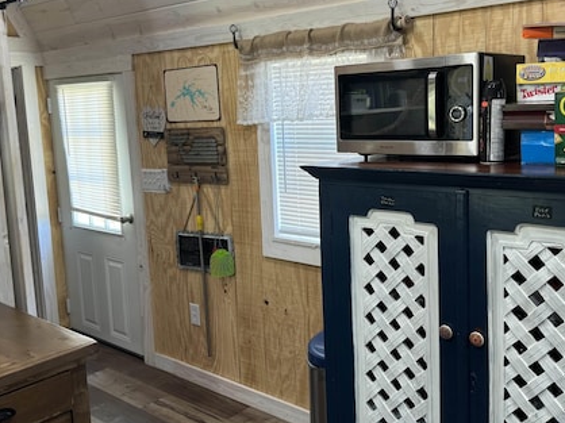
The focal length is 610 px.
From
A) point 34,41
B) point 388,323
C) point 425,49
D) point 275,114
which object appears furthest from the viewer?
point 34,41

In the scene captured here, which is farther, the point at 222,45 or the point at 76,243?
the point at 76,243

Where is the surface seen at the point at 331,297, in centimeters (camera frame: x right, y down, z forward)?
(17, 29, 210)

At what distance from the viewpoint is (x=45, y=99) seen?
4.48 m

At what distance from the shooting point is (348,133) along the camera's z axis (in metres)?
2.19

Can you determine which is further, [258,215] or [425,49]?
[258,215]

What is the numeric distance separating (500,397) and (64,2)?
3255 mm

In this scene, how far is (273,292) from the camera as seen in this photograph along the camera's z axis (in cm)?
325

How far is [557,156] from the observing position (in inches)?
65.3

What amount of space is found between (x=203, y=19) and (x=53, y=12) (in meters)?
1.25

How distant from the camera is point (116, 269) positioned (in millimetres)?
4277

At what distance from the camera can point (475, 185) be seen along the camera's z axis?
168 centimetres

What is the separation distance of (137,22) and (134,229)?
4.31 feet

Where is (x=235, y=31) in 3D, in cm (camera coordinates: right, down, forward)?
(-23, -91, 307)

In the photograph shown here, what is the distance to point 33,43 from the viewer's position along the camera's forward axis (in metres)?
4.27

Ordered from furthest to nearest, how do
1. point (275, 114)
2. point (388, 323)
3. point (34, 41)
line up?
1. point (34, 41)
2. point (275, 114)
3. point (388, 323)

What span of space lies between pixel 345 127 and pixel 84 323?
10.6 feet

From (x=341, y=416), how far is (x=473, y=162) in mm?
991

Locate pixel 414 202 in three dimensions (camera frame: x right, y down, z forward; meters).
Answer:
(0.40, -0.03, 1.82)

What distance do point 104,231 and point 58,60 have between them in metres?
1.22

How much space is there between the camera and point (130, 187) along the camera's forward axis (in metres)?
4.03

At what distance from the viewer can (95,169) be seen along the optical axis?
4278mm
